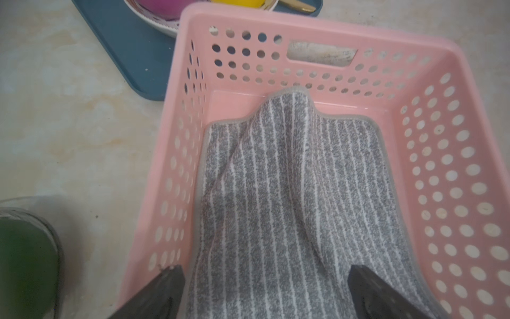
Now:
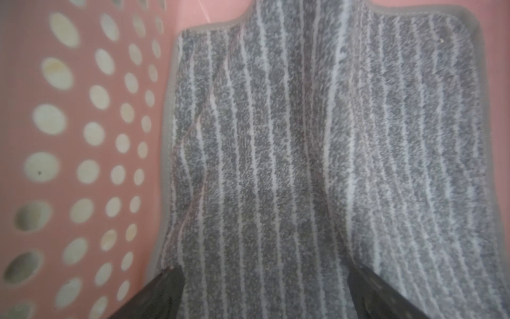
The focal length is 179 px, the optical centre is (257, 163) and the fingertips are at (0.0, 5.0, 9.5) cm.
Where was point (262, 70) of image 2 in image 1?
[262, 149]
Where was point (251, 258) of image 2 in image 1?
[258, 272]
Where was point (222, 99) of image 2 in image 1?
[238, 165]
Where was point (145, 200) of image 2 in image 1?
[185, 233]
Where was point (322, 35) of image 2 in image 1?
[295, 137]
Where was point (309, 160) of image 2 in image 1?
[292, 202]
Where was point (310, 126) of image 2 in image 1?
[292, 182]
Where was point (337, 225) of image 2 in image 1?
[312, 243]
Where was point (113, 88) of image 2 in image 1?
[178, 156]
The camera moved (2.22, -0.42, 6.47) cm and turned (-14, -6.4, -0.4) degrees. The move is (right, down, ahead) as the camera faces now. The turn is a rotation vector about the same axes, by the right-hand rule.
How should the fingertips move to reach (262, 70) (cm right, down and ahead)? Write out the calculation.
Match in image 1: (262, 149)
Lens distortion: small, but non-square pixels can throw off triangulation
Estimated depth ≈ 11.2 cm
Right of the camera ≈ 0.3 cm
Down from the camera ≈ -5.5 cm
Offset = (right, down, depth) - fingertips = (0.3, -5.5, 11.2) - (0.0, 5.0, 9.5) = (0.3, -10.5, 1.7) cm
Would closing now pinch that exact spot? no
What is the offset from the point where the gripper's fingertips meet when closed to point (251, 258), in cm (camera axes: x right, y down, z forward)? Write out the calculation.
Match in image 1: (258, 272)
Lens distortion: small
Corrected for the turn = (258, 272) rotated by (14, 6.4, 0.4) degrees = (276, 219)
Shift in y = 219 - 258 = -39 px
Pixels from centre = 219 - 163 = 56 px
Depth = (focal length · move down - pixels from centre · move ahead) / shift = (179 · (-0.42) - 56 · 6.47) / (-39) = (-75.18 - 362.32) / (-39) = -437.5 / (-39) = 11.2 cm
Right of the camera ≈ -0.4 cm
Down from the camera ≈ 5.6 cm
Offset = (right, down, depth) - fingertips = (-0.4, 5.6, 11.2) - (0.0, 5.0, 9.5) = (-0.4, 0.6, 1.7) cm
Would closing now pinch that exact spot? maybe
